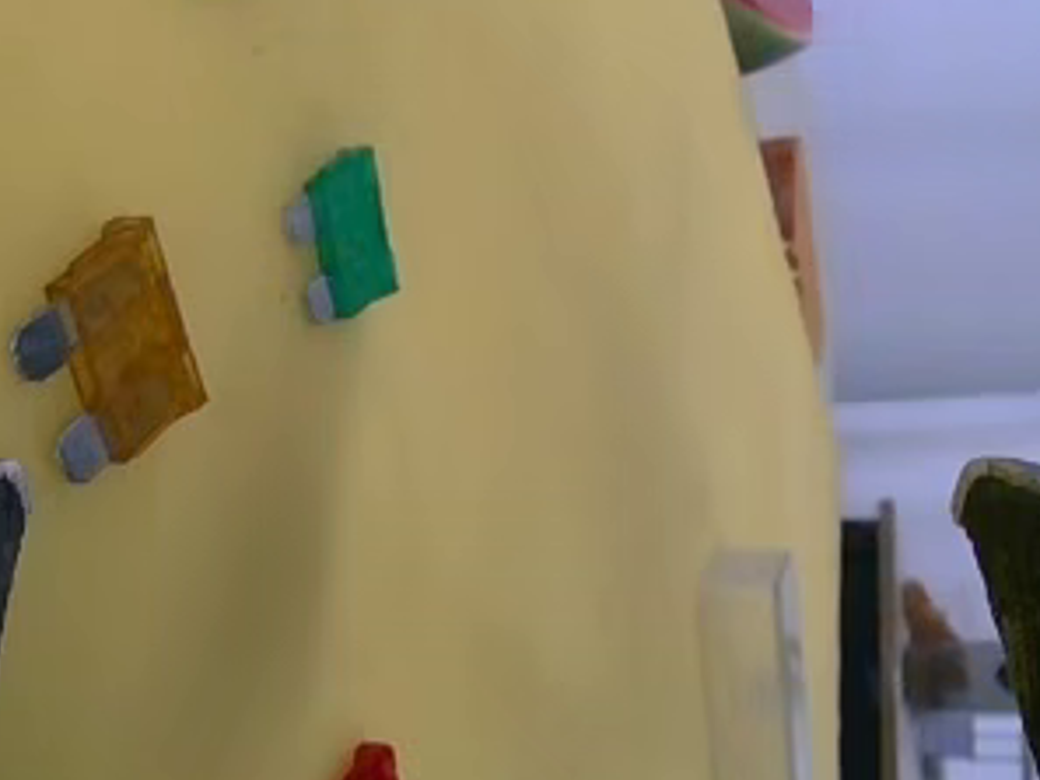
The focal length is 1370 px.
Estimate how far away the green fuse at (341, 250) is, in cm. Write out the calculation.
Actual size ≈ 1.8 cm
Edges: (326, 167), (353, 315)
Size in pixels = sqrt((353 - 326)^2 + (315 - 167)^2) = 150 px
Distance from the camera = focal length * actual size / size in pixels = 1370 * 1.8 / 150 = 16.4 cm
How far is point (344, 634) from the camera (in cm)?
16.1
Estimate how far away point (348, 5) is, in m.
0.175
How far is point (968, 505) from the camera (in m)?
0.099
